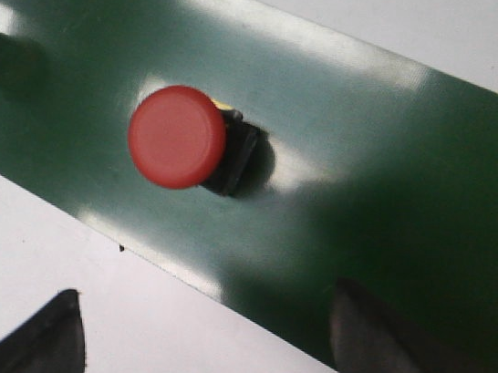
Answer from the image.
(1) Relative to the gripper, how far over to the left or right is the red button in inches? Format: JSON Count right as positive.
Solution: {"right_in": -0.5}
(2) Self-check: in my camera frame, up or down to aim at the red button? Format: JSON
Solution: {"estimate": "up"}
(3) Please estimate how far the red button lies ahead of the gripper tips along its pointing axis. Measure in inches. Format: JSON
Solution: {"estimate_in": 2.7}
